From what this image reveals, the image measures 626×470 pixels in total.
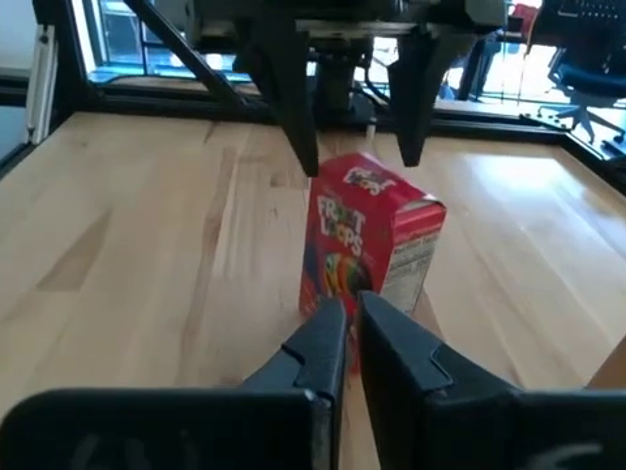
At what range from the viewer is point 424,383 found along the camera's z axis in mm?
61

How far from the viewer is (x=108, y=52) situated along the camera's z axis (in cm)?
331.9

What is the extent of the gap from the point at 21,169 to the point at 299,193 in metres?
0.295

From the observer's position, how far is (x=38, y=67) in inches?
20.09

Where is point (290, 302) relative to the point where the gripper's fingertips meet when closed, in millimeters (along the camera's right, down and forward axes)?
(-28, 33, 217)

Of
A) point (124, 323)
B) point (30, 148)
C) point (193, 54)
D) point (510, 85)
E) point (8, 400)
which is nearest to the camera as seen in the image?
point (8, 400)

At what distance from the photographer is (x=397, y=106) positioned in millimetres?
271

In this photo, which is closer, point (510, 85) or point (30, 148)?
point (30, 148)

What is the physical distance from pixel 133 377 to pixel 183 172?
266mm

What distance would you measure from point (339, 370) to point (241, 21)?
186 millimetres

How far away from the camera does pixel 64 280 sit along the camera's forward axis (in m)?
0.320

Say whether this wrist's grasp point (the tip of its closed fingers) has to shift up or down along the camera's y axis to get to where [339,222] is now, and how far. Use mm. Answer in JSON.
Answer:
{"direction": "up", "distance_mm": 26}

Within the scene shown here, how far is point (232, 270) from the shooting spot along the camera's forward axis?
0.347 m

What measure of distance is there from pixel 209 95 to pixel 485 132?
0.424m

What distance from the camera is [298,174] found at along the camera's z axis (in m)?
0.495

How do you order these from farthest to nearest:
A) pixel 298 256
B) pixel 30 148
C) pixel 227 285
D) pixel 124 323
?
pixel 30 148 > pixel 298 256 > pixel 227 285 > pixel 124 323

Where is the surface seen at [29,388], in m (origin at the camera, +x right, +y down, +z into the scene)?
(-0.166, 0.090, 0.245)

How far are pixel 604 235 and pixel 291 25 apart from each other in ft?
1.380

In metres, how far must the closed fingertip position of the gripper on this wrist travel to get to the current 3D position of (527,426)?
0.074

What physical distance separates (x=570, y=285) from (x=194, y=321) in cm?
32.5

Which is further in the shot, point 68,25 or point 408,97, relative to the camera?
point 68,25

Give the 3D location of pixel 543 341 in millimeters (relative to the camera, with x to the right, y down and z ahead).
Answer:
(174, 80, 318)

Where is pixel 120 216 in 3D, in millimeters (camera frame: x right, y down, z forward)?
(-180, -18, 394)

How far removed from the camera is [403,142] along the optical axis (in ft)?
0.872

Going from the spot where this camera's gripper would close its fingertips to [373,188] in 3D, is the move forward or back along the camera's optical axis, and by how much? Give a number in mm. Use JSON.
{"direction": "forward", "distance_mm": 119}

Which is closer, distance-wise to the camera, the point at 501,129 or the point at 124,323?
the point at 124,323

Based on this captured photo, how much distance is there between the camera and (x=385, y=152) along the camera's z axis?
1.877 ft
